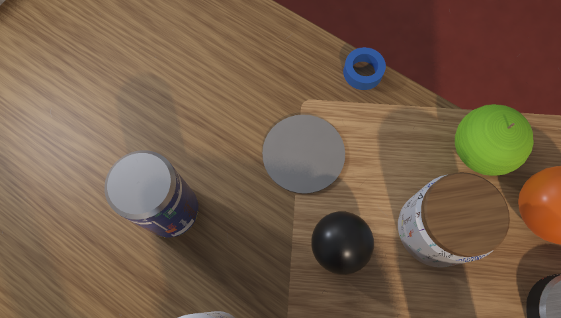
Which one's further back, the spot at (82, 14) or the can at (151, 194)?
The spot at (82, 14)
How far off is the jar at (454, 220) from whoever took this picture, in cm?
Approx. 41.7 centimeters
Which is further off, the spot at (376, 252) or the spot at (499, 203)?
The spot at (376, 252)
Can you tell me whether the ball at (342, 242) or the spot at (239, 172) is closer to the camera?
The ball at (342, 242)
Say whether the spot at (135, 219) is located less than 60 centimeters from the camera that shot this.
Yes
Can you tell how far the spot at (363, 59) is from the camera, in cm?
Approx. 57.4 centimeters
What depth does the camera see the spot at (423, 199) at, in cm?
Approx. 43.4 centimeters
